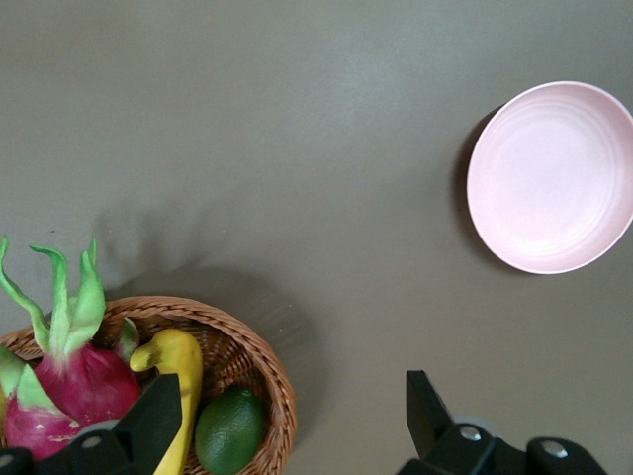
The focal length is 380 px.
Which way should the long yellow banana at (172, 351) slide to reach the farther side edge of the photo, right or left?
Right.
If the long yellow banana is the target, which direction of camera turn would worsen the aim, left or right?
Right.
